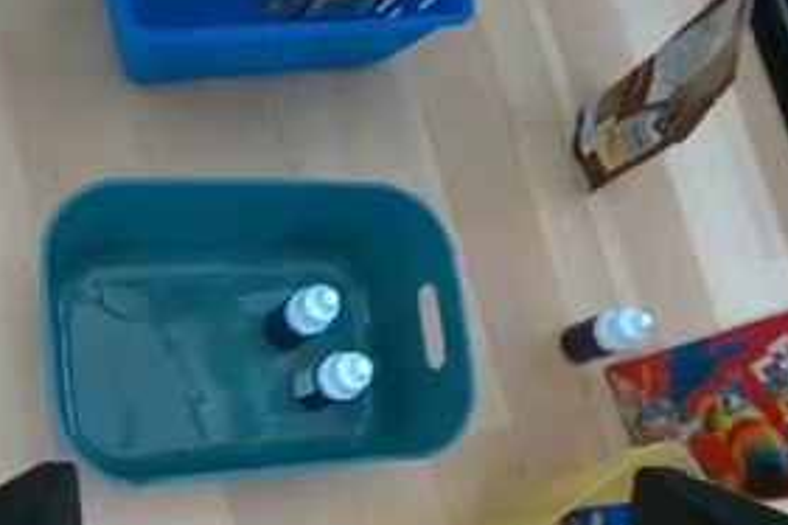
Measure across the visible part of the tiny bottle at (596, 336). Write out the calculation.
Real size ≈ 4.2 cm
Edges: (562, 347), (651, 321)
Apparent size = √((651 − 562)² + (347 − 321)²) = 93 px
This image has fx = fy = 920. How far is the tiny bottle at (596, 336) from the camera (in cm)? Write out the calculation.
Depth = focal length × real size / apparent size = 920 × 4.2 / 93 = 41.5 cm
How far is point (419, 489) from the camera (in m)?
0.391
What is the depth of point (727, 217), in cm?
49.0
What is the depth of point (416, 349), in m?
0.367
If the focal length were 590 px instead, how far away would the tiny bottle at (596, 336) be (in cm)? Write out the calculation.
Depth = focal length × real size / apparent size = 590 × 4.2 / 93 = 26.6 cm
